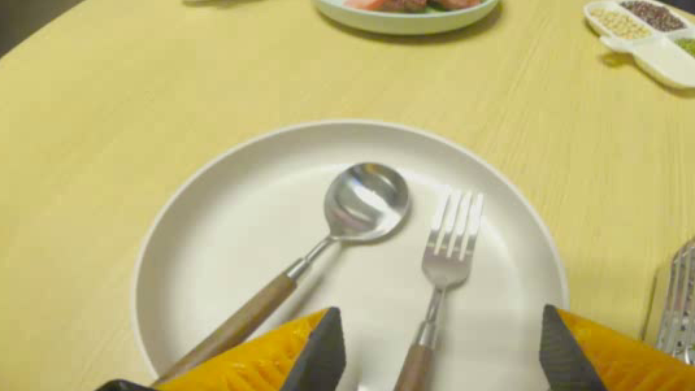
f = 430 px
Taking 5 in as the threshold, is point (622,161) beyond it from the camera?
Yep.
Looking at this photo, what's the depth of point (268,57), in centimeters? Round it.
About 36 cm.
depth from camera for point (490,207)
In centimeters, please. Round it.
About 23 cm.
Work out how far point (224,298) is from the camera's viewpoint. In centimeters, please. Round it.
About 22 cm.
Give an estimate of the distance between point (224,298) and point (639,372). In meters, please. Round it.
About 0.20 m.
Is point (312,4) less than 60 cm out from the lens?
Yep.
